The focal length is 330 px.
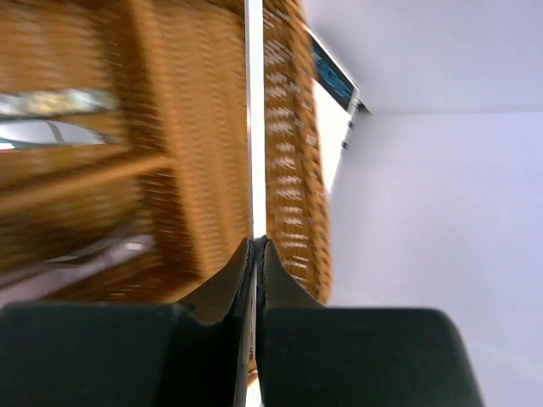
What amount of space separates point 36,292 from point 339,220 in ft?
1.12

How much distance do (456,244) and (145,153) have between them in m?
0.32

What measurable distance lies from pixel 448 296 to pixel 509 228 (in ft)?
0.29

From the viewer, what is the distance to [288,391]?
29mm

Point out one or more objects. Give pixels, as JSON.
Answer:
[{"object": "thin pale chopstick", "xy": [253, 127]}]

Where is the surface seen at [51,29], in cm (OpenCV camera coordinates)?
(-12.0, -9.8, 17.9)

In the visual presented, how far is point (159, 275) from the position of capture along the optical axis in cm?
22.6

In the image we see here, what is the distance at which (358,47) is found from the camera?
356 millimetres

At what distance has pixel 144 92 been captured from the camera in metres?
0.19

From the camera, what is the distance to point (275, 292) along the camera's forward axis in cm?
8.5

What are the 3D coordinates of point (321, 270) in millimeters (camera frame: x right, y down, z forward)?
(47, 58, 315)

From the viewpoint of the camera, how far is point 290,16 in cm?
23.8

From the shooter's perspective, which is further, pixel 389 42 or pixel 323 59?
pixel 323 59

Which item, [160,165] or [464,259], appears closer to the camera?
[160,165]

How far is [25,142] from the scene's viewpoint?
0.17 m

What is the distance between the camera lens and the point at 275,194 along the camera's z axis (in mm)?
307

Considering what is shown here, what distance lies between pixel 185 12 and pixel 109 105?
88mm

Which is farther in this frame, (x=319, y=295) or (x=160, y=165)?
(x=319, y=295)
